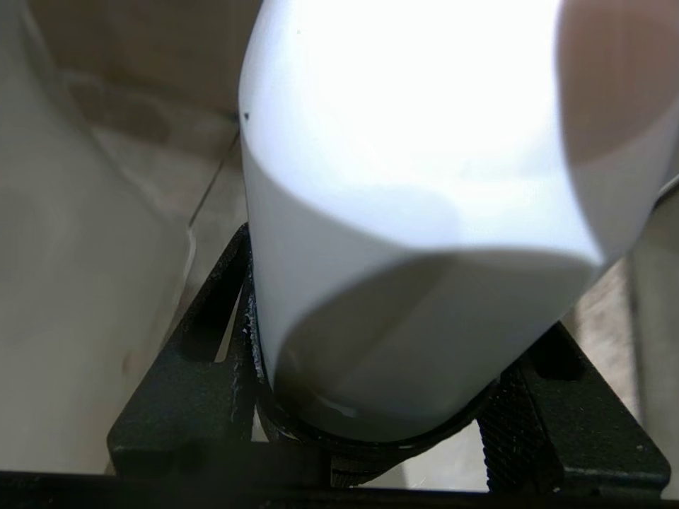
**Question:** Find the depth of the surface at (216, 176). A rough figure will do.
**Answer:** 0.48 m.

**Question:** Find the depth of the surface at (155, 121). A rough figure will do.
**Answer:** 0.50 m.

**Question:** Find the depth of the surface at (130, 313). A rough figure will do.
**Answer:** 0.32 m.

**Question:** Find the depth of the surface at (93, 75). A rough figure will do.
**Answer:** 0.52 m.

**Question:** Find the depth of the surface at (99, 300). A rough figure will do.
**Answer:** 0.27 m.

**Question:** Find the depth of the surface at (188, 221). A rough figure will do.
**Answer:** 0.45 m.

